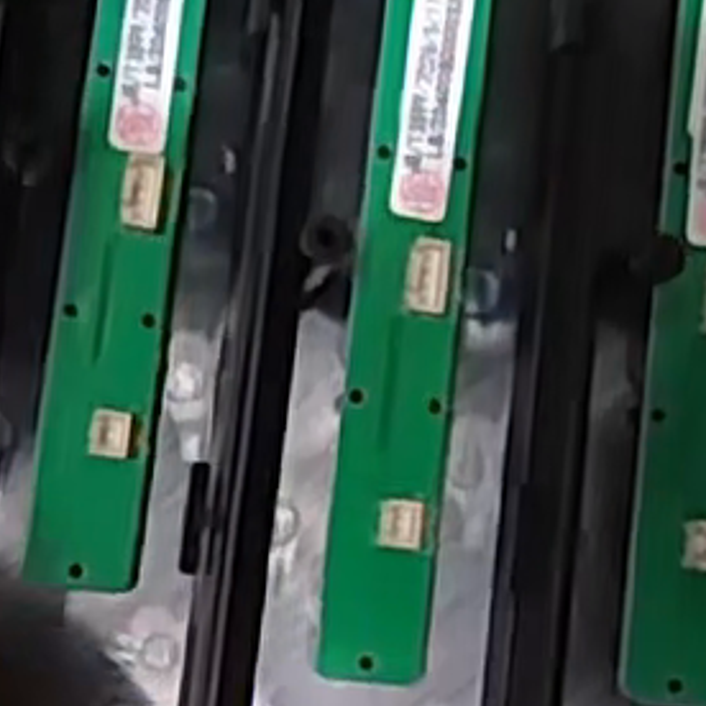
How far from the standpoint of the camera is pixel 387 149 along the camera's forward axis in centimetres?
29.2

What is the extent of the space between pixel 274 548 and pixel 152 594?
0.024 meters

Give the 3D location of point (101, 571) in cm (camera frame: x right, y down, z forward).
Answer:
(-4.3, 3.7, 28.3)

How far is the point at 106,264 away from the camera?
0.956 feet

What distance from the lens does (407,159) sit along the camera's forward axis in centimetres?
29.2

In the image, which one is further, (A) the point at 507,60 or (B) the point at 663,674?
(A) the point at 507,60

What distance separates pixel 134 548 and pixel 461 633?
5.8 cm

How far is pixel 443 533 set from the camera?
28.9cm

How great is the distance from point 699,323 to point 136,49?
11.2 cm

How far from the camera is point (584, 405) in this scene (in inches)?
11.50

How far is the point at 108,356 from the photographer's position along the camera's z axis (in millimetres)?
290

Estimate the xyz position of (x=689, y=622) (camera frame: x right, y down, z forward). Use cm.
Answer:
(5.6, 4.5, 27.6)

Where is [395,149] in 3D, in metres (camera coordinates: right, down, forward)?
(0.007, -0.036, 0.293)

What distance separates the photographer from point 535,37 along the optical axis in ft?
1.004

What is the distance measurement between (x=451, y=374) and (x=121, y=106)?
3.01 inches

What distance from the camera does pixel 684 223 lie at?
11.29 inches

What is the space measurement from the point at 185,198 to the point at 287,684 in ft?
0.289

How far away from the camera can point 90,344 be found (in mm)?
289

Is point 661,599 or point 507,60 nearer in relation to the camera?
point 661,599

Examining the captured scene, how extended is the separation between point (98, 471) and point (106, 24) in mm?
81
